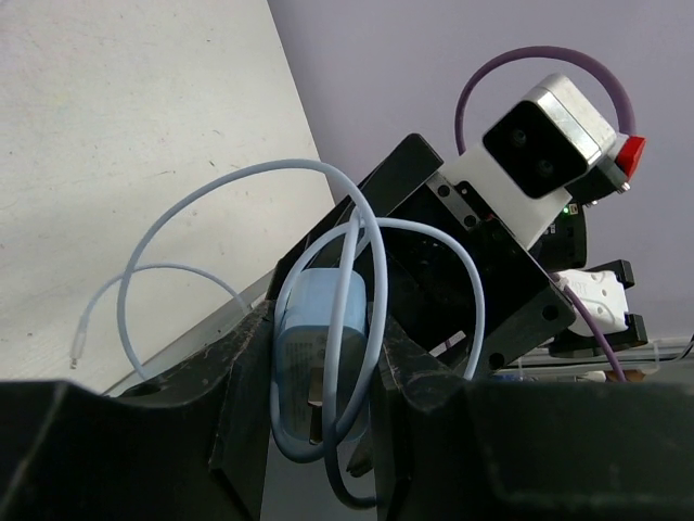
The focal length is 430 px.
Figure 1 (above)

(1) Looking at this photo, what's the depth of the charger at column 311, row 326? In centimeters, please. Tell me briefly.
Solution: Maybe 12.4cm.
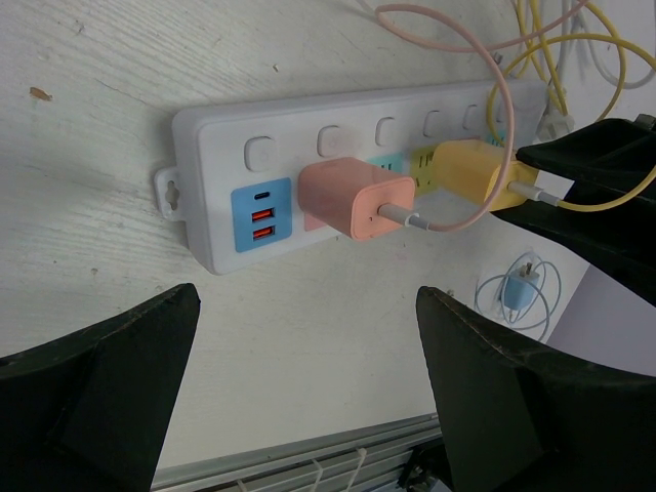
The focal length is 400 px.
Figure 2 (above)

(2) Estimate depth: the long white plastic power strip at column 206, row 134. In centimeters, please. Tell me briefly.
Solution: It's about 16.9cm away.
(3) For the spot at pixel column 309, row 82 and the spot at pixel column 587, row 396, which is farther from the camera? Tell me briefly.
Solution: It would be the spot at pixel column 309, row 82.
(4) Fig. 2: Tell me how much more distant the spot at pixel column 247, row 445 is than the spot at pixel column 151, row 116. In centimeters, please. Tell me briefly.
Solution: About 14.0cm further away.
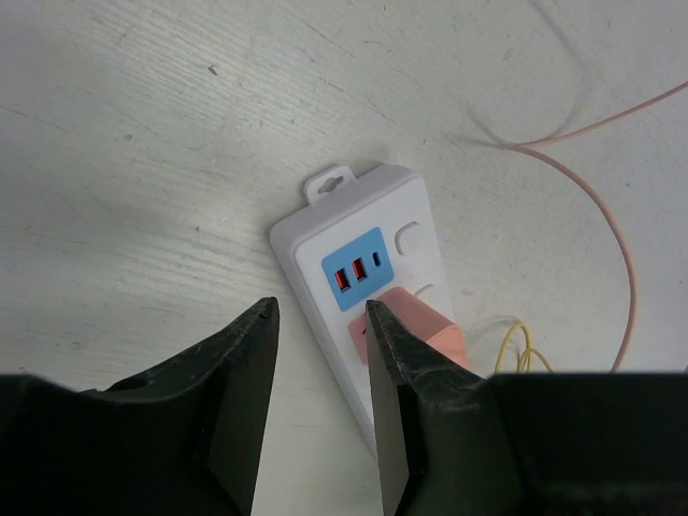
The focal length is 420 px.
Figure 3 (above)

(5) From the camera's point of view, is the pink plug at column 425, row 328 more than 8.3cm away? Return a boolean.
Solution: True
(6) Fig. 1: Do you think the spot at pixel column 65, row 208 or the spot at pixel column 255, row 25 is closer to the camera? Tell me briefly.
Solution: The spot at pixel column 65, row 208, by the look of it.
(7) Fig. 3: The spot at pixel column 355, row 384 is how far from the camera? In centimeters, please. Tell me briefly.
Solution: 23.7cm from the camera.
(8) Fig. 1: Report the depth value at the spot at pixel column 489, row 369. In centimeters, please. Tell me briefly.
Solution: It's about 19.2cm away.
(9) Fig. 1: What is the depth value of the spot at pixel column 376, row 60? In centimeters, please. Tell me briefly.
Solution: I'd estimate 69.2cm.
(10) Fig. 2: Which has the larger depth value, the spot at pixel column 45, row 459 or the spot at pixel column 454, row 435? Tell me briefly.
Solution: It would be the spot at pixel column 454, row 435.
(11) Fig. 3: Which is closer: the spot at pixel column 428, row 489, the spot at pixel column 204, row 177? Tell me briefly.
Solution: It's the spot at pixel column 428, row 489.
